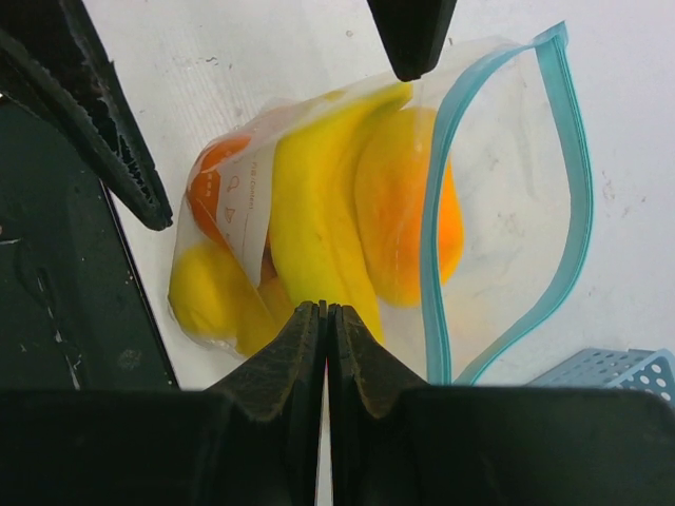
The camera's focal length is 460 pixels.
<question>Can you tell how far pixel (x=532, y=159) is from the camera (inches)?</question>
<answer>19.0</answer>
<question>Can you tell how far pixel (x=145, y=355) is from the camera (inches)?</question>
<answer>13.8</answer>
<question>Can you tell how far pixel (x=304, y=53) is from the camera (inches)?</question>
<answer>16.0</answer>
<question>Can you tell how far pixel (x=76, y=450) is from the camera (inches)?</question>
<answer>1.2</answer>
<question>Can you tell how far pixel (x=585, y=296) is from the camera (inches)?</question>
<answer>19.7</answer>
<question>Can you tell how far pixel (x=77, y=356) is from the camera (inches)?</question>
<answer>13.2</answer>
